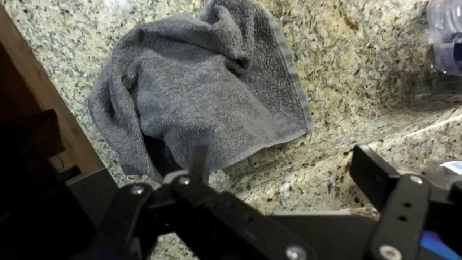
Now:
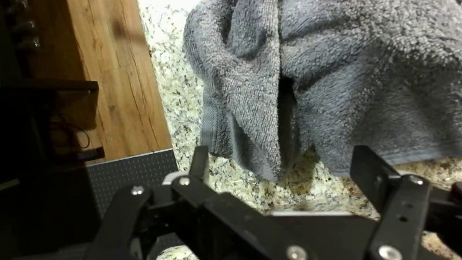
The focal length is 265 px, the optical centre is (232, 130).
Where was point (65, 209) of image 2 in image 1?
[60, 226]
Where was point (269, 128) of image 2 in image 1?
[146, 165]
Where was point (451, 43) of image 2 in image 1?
[202, 119]
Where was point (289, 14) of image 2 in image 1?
[139, 100]
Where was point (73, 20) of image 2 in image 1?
[11, 56]
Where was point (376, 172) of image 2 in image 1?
on the gripper
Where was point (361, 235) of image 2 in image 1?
on the gripper
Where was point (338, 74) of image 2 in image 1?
[168, 134]
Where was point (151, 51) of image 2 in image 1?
[75, 116]
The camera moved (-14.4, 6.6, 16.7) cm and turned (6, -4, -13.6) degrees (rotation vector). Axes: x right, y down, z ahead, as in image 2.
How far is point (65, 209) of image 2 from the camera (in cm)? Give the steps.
Match in image 1: (60, 226)
Lens distortion: small
Corrected for the turn = (60, 226) rotated by (-6, 4, 13.6) degrees = (59, 212)
Parallax in x = 59 − 65 = -6 px, too small to triangulate
Estimated depth ≈ 142.2 cm
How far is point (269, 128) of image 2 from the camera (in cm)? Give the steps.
Match in image 1: (146, 165)
Lens distortion: small
Corrected for the turn = (146, 165) rotated by (-6, 4, 13.6) degrees = (156, 173)
Parallax in x = 156 − 269 = -113 px
Pixels from centre = 156 − 232 = -76 px
Depth = (focal length × move right − pixels from centre × move ahead) / parallax = (265 × (-14.4) − (-76) × 16.7) / (-113) = (-3816 − (-1269.2)) / (-113) = -2546.8 / (-113) = 22.5 cm
